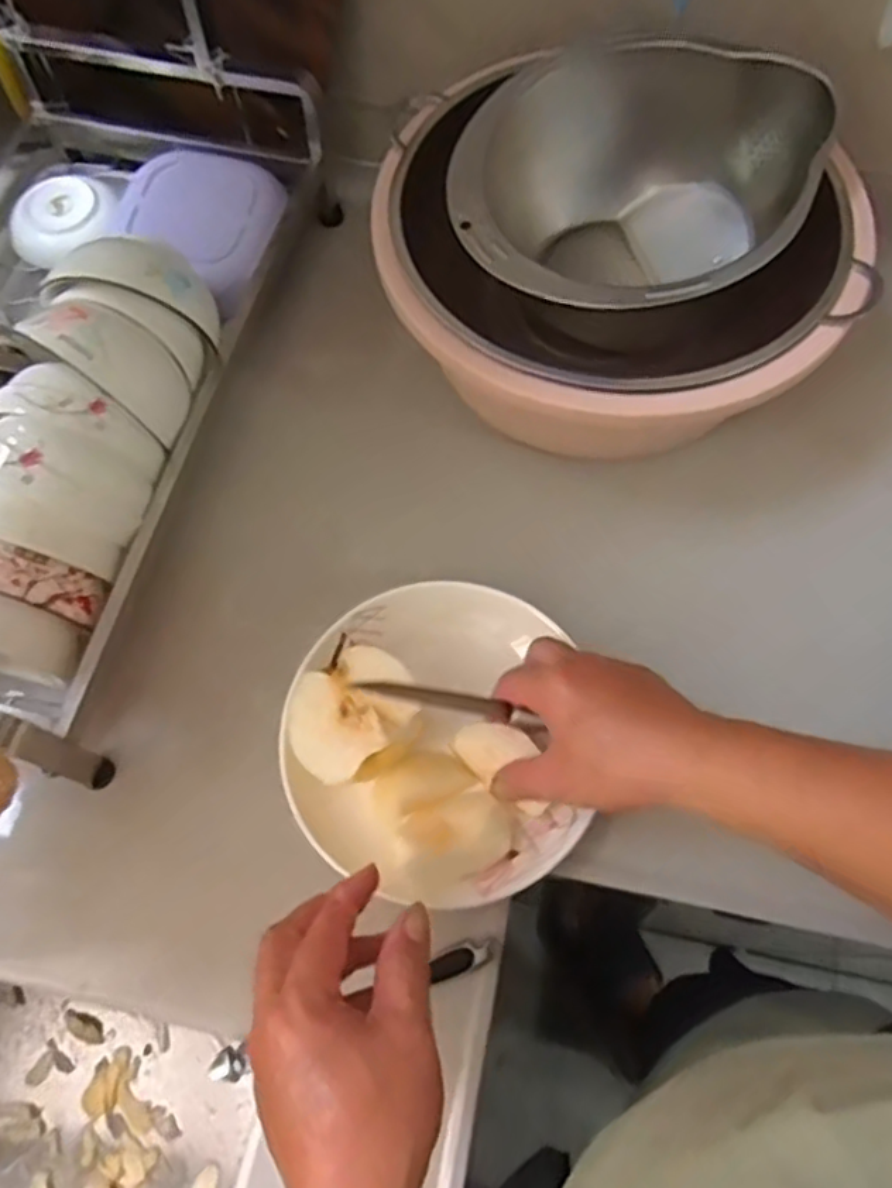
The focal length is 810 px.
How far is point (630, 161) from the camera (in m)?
0.521
